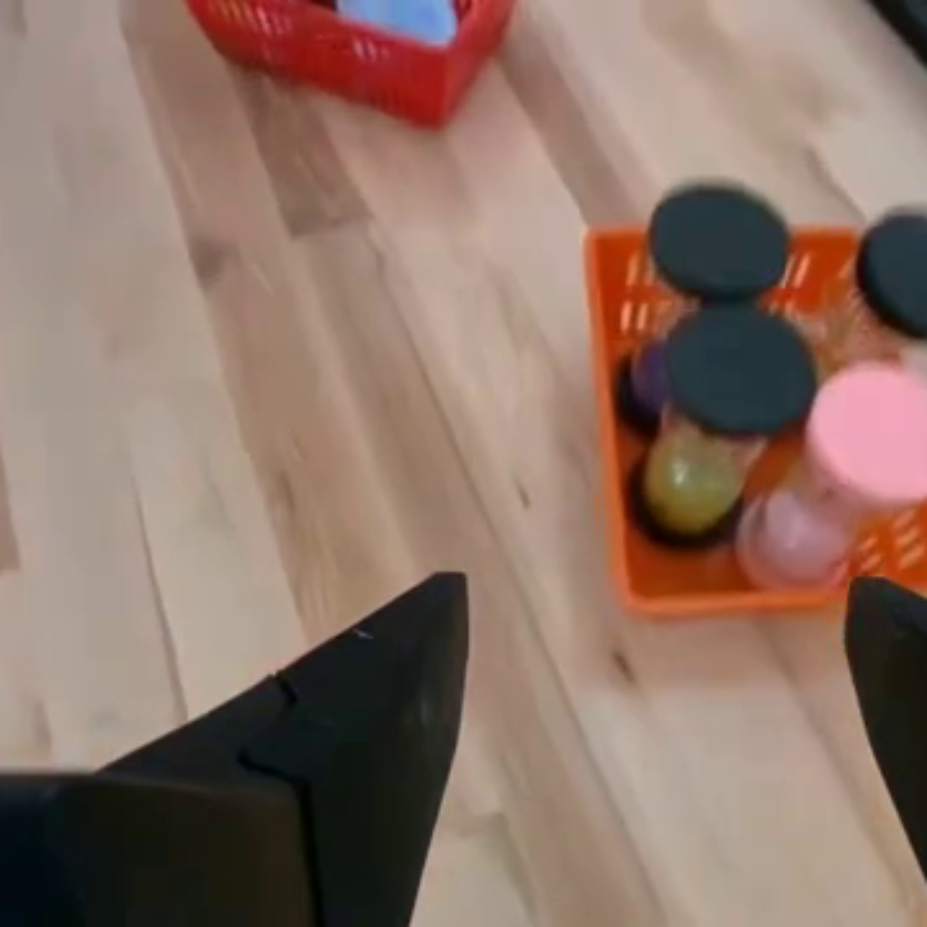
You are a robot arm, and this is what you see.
> For the fingers to point straight at the red basket at (361, 47), how much horizontal and vertical travel is needed?
11.1 centimeters left, 10.2 centimeters up
> How far forward until the jaws are level with the red basket at (361, 47)?
about 32.9 centimeters
